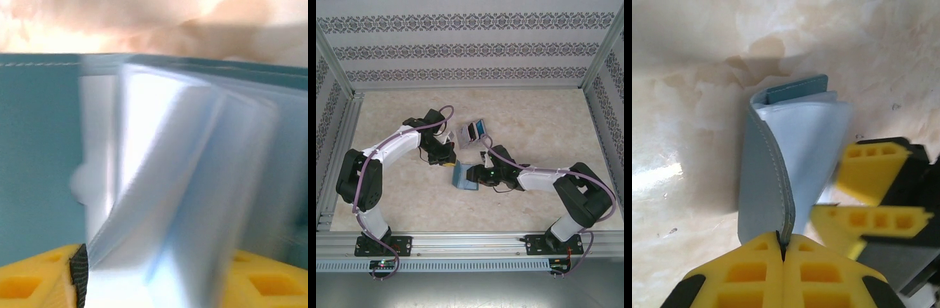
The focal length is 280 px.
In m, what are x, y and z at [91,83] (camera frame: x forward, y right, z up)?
(0.106, -0.024, 0.028)

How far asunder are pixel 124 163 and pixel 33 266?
62 millimetres

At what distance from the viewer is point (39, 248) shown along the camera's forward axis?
0.122 meters

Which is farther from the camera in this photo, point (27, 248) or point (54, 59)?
point (27, 248)

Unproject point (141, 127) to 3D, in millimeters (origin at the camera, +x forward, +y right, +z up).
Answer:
(120, -6, 12)

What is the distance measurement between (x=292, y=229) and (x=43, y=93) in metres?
0.098

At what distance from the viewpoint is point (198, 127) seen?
0.104 metres

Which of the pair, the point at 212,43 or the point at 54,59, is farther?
the point at 212,43

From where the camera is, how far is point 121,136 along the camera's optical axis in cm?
12.5

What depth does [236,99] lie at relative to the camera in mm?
95

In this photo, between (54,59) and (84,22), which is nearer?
(54,59)

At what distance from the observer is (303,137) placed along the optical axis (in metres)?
0.090

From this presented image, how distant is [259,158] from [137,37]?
9.2 centimetres

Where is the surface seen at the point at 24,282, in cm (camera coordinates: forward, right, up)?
(6.9, -3.3, -3.3)

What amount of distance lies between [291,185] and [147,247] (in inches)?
2.53

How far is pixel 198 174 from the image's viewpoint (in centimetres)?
10.5

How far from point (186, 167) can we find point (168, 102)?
0.088 ft

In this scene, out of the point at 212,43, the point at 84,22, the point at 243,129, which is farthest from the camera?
the point at 84,22

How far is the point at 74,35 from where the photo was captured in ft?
0.610

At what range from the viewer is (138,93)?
0.398ft

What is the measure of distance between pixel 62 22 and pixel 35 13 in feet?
0.160

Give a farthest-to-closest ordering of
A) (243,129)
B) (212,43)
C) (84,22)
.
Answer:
(84,22) > (212,43) > (243,129)

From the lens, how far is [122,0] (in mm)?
149
